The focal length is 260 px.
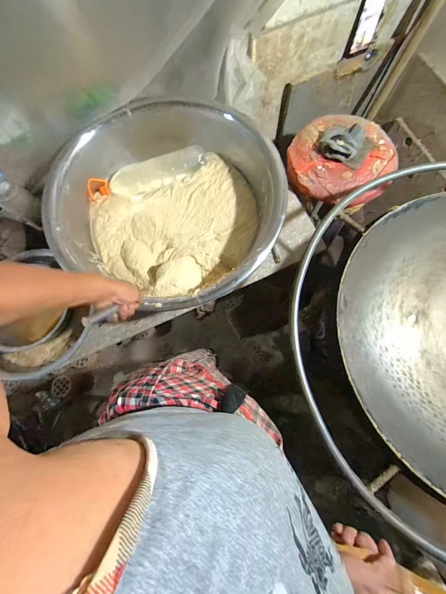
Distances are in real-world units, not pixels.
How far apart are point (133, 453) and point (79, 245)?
0.649m

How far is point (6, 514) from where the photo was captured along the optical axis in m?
0.115

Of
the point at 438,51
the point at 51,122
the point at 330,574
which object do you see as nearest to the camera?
the point at 330,574

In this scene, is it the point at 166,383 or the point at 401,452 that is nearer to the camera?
the point at 166,383

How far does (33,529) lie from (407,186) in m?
1.377

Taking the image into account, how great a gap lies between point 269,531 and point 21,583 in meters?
0.161

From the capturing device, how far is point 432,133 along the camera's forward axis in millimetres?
914

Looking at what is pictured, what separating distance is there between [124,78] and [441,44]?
101.5 centimetres

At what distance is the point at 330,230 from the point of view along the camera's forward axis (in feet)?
3.249

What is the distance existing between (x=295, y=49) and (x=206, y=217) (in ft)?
1.848

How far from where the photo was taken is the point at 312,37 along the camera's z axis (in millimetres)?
737

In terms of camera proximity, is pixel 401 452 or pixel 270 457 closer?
pixel 270 457

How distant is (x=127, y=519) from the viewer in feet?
0.465

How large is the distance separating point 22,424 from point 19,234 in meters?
1.025

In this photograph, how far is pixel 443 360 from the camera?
0.503 metres

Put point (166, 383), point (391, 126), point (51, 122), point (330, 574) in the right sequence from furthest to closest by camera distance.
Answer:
1. point (391, 126)
2. point (51, 122)
3. point (166, 383)
4. point (330, 574)

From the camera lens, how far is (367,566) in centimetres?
37.6

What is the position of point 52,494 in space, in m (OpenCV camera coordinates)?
(-0.086, 0.099, 0.136)

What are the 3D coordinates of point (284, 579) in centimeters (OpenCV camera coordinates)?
(4.3, 19.8, 19.4)

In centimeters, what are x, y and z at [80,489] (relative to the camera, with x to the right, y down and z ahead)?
(-7.8, 10.5, 14.7)

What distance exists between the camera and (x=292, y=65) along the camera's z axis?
78.0cm

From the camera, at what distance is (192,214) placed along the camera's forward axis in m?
0.765
